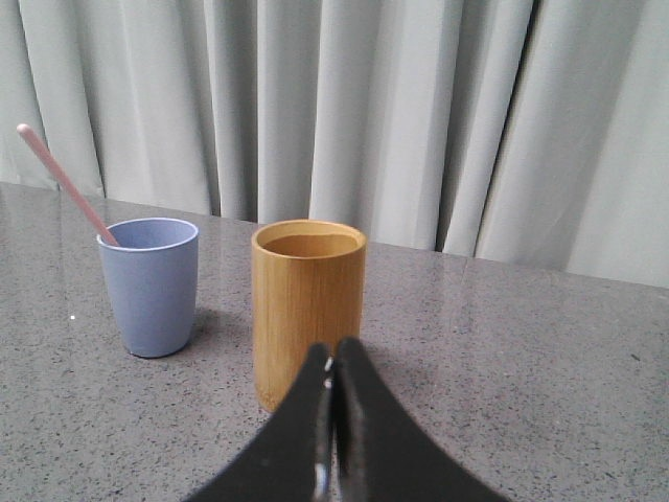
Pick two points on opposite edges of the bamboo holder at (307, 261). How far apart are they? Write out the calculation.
True size ≈ 7.6 cm
Edge pixels: (253, 315), (361, 315)
Size in pixels = 361 - 253 = 108 px
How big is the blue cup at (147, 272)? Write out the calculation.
True size ≈ 11.9 cm
Edge pixels: (147, 219), (147, 357)
Size in pixels = 357 - 219 = 138 px
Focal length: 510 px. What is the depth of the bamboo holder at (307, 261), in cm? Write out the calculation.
Distance = focal length * true size / size in pixels = 510 * 7.6 / 108 = 35.9 cm
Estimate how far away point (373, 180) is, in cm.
74.0
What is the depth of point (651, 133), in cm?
60.3
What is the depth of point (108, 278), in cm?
41.4
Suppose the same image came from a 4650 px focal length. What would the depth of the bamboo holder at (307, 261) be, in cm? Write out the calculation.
Distance = focal length * true size / size in pixels = 4650 * 7.6 / 108 = 327.2 cm
